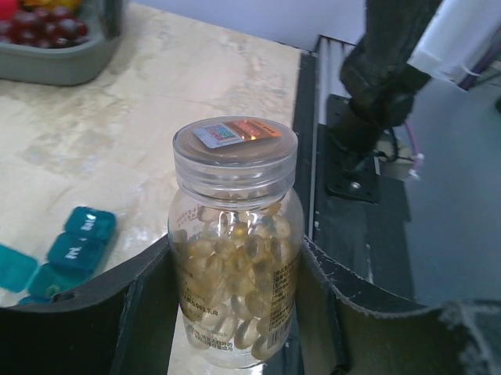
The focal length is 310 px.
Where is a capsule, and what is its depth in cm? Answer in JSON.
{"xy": [246, 336], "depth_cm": 11.3}
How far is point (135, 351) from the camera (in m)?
0.08
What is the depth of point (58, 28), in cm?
37.1
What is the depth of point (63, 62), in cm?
36.4
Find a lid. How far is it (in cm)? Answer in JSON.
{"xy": [236, 160], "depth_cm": 8.5}
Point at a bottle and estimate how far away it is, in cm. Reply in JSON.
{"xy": [237, 223], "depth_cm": 9.5}
